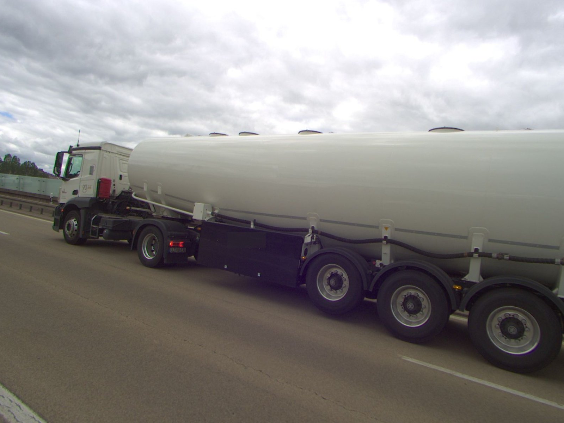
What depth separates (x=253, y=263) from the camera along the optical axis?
6.67m

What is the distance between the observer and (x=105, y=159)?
32.6 ft

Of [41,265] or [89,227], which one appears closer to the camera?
[41,265]

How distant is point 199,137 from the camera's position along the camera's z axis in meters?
9.14

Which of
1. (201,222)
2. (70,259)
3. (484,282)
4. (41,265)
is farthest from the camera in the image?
(201,222)

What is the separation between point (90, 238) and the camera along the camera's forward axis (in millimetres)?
9866

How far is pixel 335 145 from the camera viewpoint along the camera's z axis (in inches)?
251

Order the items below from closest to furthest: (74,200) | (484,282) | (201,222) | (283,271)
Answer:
(484,282)
(283,271)
(201,222)
(74,200)

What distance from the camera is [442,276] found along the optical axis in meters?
6.16

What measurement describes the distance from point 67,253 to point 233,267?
16.2 ft

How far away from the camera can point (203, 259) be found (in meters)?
8.88

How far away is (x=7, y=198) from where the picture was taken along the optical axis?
71.1 ft

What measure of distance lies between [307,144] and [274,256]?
214 centimetres

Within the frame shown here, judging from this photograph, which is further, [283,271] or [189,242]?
[189,242]

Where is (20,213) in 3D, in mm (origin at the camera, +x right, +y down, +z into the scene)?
(-14308, 139, 19441)

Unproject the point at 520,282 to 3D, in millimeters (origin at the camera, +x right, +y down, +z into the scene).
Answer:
(3413, 978, 4852)

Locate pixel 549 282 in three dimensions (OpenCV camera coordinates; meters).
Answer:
(3.72, 0.94, 4.70)

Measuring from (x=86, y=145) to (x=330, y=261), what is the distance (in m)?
8.50

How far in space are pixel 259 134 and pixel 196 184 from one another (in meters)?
1.84

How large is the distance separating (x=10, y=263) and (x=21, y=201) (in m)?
16.9

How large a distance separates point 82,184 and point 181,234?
183 inches

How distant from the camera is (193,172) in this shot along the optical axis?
8.12 meters

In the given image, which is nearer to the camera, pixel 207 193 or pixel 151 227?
pixel 207 193
